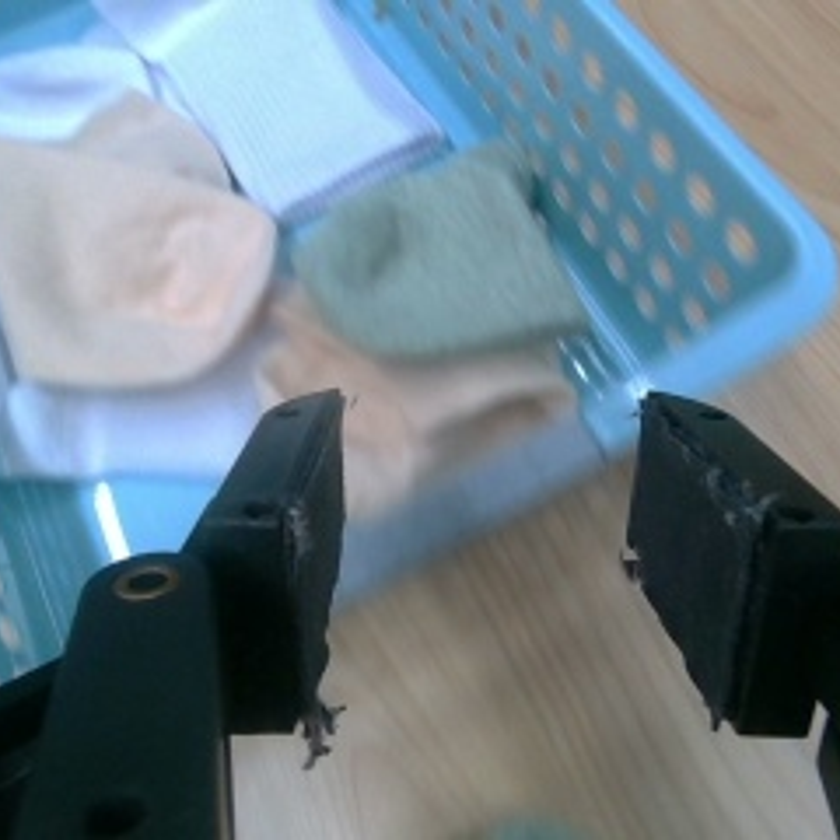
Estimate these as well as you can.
### To pick up the grey-green cloth located at column 435, row 278, how wide is it across?
6.7 centimetres

### How far away from the viewer does the grey-green cloth located at column 435, row 278 sit?
21.1 centimetres

